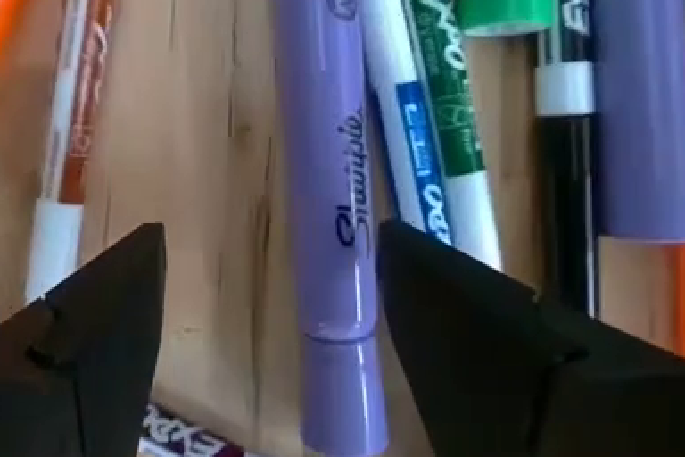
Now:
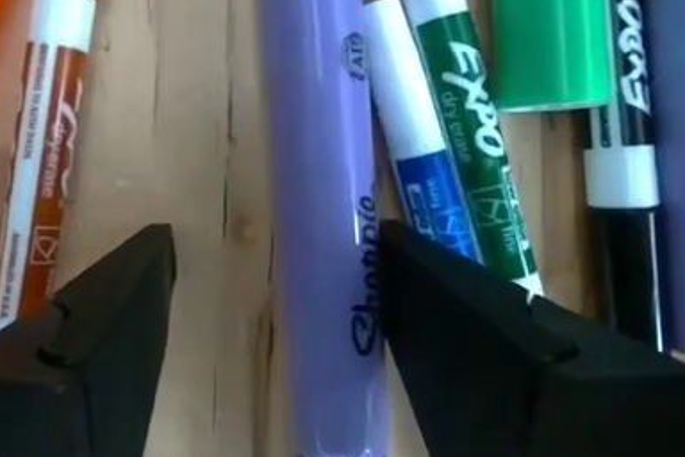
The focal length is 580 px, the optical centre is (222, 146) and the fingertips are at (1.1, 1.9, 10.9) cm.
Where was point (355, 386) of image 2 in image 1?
[343, 272]
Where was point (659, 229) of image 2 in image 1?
[593, 133]
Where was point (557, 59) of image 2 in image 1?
out of view
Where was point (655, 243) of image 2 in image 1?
[589, 145]
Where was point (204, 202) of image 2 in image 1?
[212, 110]
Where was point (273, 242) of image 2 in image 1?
[270, 147]
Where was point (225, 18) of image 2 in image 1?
out of view
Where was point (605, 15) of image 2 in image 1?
out of view
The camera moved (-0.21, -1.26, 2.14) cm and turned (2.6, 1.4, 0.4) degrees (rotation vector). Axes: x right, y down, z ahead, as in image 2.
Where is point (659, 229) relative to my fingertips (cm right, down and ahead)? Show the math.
In image 1: (593, 133)
Lens distortion: small
Corrected for the turn = (593, 133) rotated by (-2.6, -1.4, -0.4) degrees = (573, 157)
Disparity in x = 573 - 659 = -86 px
Pixels from centre = 573 - 222 = 351 px
Depth = (focal length · move right - pixels from centre · move ahead) / disparity = (580 · (-0.21) - 351 · 2.14) / (-86) = (-121.8 - 751.14) / (-86) = -872.94 / (-86) = 10.2 cm
Right of the camera = (x - centre x) · depth / focal length = (659 - 222) · 10.2 / 580 = 7.7 cm
Down from the camera = (y - centre y) · depth / focal length = (229 - 146) · 10.2 / 580 = 1.5 cm
From the fingertips = (right, down, depth) - fingertips = (7.7, 1.5, 10.2) - (1.1, 1.9, 10.9) = (6.6, -0.4, -0.7) cm
Between the fingers? no
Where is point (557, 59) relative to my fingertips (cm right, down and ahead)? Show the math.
In image 1: out of view, so can't triangulate
Depth by eye ≈ 9.7 cm
Right of the camera = (x - centre x) · depth / focal length = (557 - 222) · 9.7 / 580 = 5.6 cm
Down from the camera = (y - centre y) · depth / focal length = (59 - 146) · 9.7 / 580 = -1.5 cm
From the fingertips = (right, down, depth) - fingertips = (5.6, -1.5, 9.7) - (1.1, 1.9, 10.9) = (4.5, -3.4, -1.2) cm
Between the fingers? no
